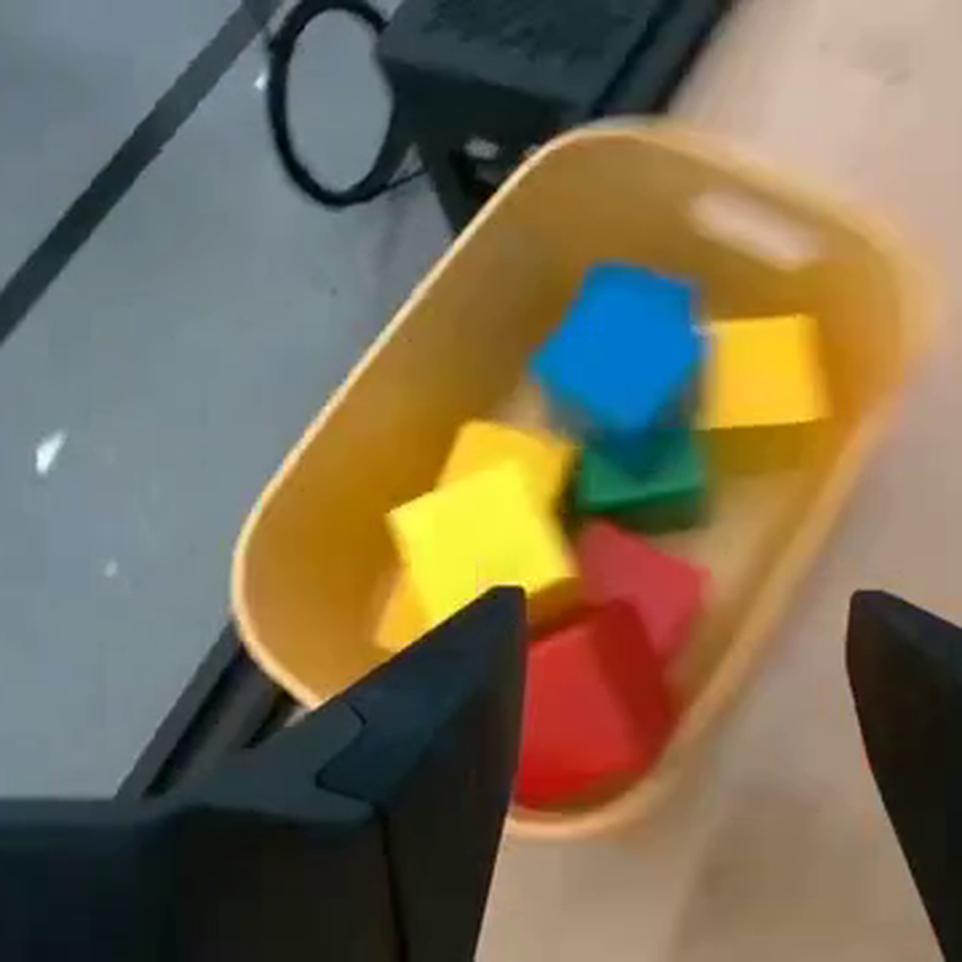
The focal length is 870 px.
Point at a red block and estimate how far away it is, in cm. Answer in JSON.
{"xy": [599, 706], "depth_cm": 16.2}
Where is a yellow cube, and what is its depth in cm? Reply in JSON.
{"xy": [760, 388], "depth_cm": 20.9}
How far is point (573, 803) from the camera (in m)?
0.162
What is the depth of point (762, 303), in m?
0.232
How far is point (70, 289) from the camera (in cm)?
128.6
